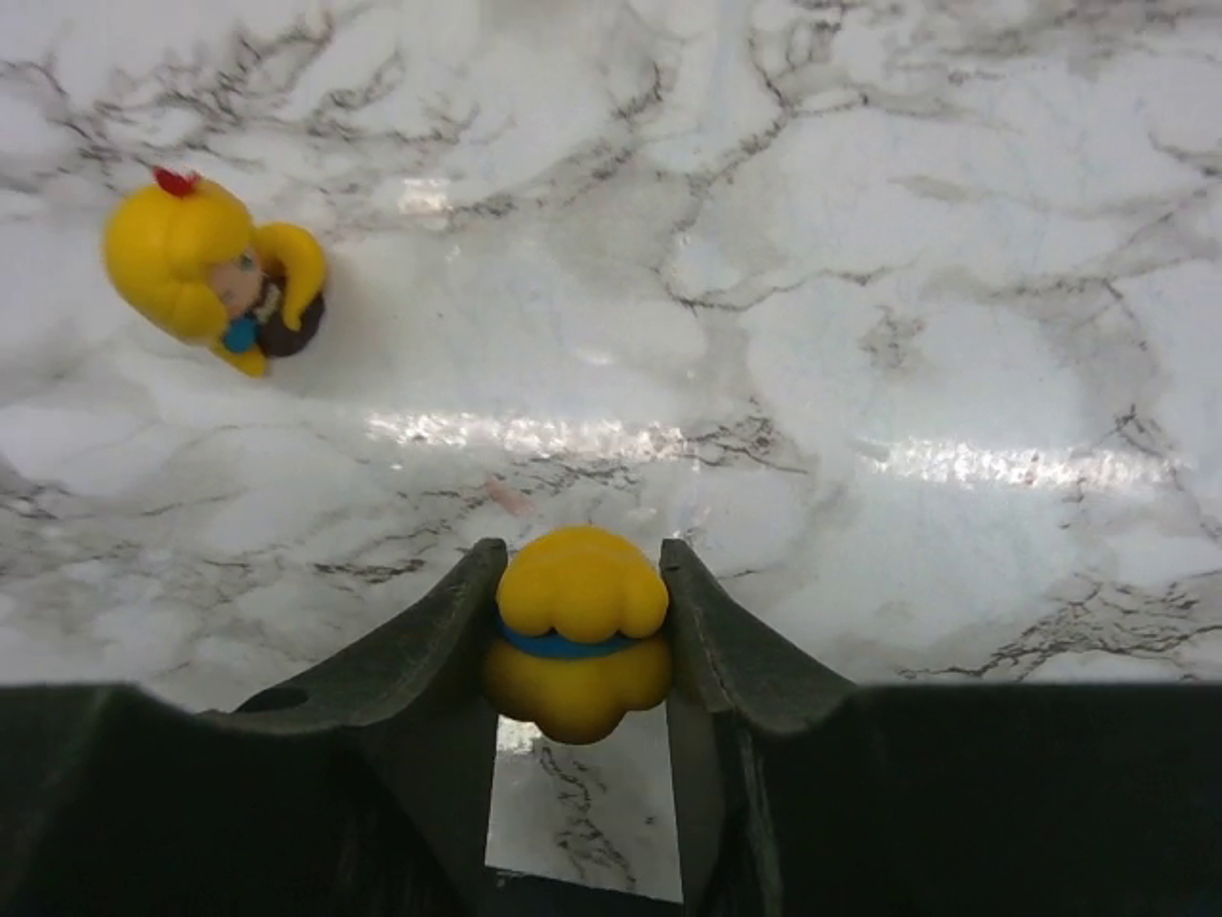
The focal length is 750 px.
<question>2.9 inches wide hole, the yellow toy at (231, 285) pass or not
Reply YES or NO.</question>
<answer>YES.</answer>
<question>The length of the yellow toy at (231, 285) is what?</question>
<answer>2.1 inches.</answer>
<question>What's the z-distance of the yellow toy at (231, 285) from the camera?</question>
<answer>6.8 inches.</answer>
